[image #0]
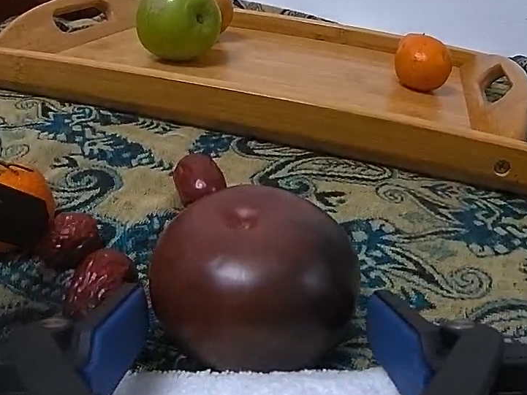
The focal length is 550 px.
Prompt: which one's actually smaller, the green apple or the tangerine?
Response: The tangerine.

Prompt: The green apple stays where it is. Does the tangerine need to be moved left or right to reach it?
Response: Left.

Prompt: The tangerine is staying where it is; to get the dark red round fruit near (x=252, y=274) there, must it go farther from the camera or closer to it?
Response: Farther.

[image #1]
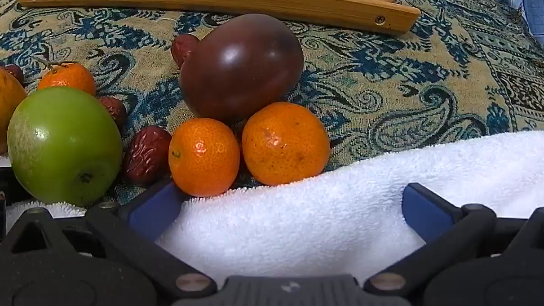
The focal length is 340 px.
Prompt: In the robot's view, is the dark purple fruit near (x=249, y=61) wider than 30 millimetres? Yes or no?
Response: Yes.

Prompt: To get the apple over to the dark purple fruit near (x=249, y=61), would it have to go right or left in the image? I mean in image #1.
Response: Right.

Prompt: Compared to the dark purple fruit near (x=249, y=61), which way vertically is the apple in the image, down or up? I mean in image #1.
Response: Down.

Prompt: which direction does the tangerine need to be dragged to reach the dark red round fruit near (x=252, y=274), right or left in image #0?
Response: Left.

